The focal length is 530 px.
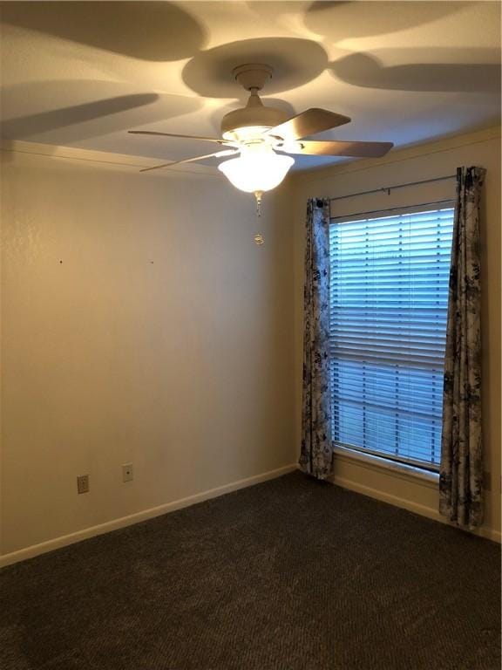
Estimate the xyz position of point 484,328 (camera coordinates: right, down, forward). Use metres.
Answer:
(1.39, -0.04, 3.14)

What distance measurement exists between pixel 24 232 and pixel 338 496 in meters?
2.77

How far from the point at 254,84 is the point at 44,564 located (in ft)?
9.13

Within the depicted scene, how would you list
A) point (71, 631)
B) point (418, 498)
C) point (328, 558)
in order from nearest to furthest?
point (71, 631), point (328, 558), point (418, 498)

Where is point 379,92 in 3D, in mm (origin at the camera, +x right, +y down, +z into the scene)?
(576, -1087, 2365)

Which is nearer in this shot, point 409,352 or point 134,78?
point 134,78

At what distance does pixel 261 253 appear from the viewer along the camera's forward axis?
4.11 metres

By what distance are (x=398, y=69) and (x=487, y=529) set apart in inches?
103

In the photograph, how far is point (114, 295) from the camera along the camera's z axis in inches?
134

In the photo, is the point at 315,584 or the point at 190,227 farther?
the point at 190,227

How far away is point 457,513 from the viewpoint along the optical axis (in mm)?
3205

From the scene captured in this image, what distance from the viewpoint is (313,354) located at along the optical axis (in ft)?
13.2

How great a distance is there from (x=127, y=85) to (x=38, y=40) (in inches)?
18.1

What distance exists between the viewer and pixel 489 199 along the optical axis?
307 centimetres

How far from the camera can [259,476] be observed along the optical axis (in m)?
4.18

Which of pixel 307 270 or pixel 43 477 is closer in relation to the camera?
pixel 43 477

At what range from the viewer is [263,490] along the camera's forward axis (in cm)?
402

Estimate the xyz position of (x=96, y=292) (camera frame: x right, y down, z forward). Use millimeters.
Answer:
(-972, -266, 3318)

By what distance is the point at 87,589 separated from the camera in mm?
2787

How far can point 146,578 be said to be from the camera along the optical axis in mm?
2869

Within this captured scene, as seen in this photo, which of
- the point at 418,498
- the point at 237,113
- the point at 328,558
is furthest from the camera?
the point at 418,498

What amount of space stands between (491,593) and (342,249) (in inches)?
94.3

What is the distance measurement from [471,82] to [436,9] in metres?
0.74
